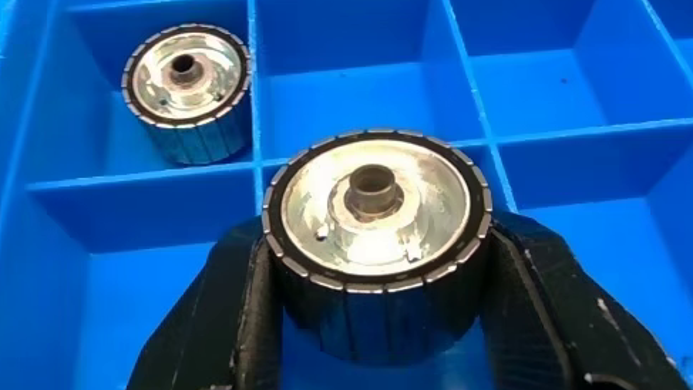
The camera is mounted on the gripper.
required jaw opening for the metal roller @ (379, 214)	3.4 centimeters
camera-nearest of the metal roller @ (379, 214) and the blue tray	The metal roller
